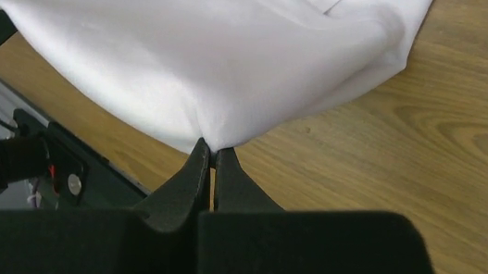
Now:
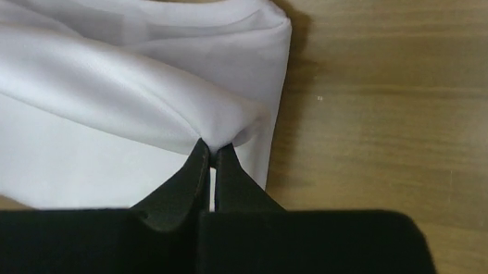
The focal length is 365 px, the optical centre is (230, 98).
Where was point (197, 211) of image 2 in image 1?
on the gripper
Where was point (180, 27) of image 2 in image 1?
out of view
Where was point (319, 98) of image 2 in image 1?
out of view
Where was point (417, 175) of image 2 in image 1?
out of view
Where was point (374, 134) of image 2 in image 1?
out of view
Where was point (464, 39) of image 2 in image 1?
out of view
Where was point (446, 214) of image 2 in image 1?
out of view
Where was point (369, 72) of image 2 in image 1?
out of view
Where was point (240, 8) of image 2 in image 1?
out of view
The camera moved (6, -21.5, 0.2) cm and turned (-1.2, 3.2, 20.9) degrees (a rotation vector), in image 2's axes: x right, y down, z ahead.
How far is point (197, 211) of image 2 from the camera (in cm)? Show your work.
In image 1: it moves with the camera, so can't triangulate
Depth: about 8.0 cm
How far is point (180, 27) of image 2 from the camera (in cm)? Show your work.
In image 1: out of view, so can't triangulate
Depth: about 21.9 cm
